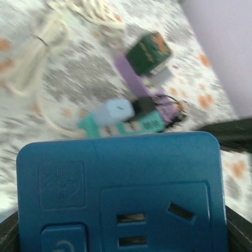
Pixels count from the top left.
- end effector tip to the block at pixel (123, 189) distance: 37 mm
